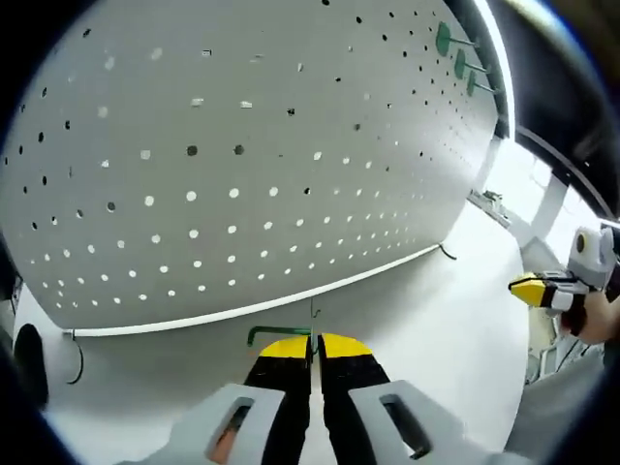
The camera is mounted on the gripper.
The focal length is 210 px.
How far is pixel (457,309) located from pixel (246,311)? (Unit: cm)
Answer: 32.1
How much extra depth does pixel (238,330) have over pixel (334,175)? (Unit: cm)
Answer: 2.8
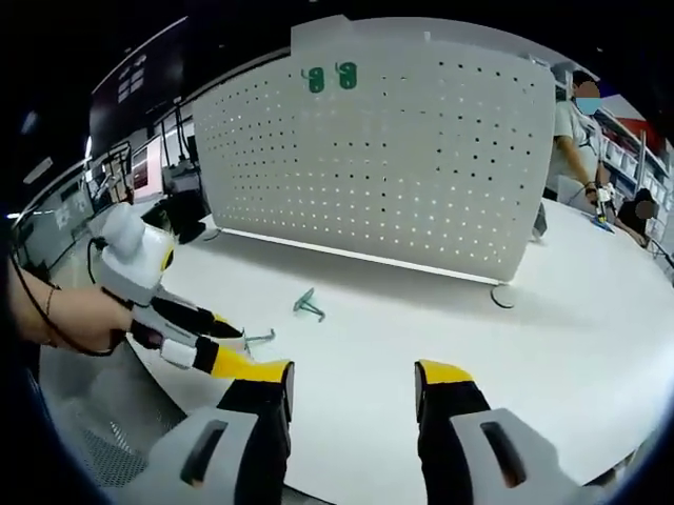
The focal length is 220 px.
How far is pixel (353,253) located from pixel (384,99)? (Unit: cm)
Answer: 27.2
